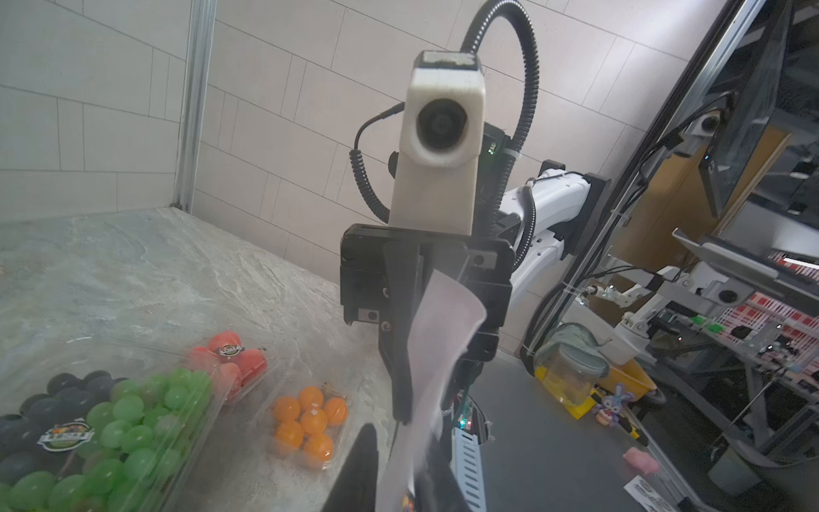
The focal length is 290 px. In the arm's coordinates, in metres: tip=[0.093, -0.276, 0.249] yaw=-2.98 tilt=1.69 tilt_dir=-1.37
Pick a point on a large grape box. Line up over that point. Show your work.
Large grape box: at (133, 421)
Going straight down, the gripper lands: below the image
Gap right in the image ≈ -0.163 m
Gap up in the image ≈ 0.102 m
Image right, in the arm's axes = (cos(yaw), sin(yaw)) = (cos(-2.98), sin(-2.98)) = (-0.987, -0.161)
Image up, in the arm's axes = (-sin(yaw), cos(yaw)) = (0.161, -0.987)
Move = gap right × image right + gap up × image up = -0.163 × (-0.987, -0.161) + 0.102 × (0.161, -0.987) = (0.177, -0.074) m
Target = tip + move = (0.093, -0.276) + (0.177, -0.074) = (0.270, -0.350) m
Distance to move = √(0.177² + (-0.074)²) = 0.192 m
Already lined up (within 0.02 m)? 0.192 ≥ 0.02, so no
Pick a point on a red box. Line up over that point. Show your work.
Red box: at (239, 368)
Going straight down, the gripper lands: below the image
Gap right in the image ≈ -0.132 m
Gap up in the image ≈ 0.214 m
Image right, in the arm's axes = (cos(yaw), sin(yaw)) = (cos(-2.98), sin(-2.98)) = (-0.987, -0.161)
Image up, in the arm's axes = (-sin(yaw), cos(yaw)) = (0.161, -0.987)
Move = gap right × image right + gap up × image up = -0.132 × (-0.987, -0.161) + 0.214 × (0.161, -0.987) = (0.165, -0.190) m
Target = tip + move = (0.093, -0.276) + (0.165, -0.190) = (0.258, -0.466) m
Distance to move = √(0.165² + (-0.190)²) = 0.252 m
Already lined up (within 0.02 m)? 0.252 ≥ 0.02, so no
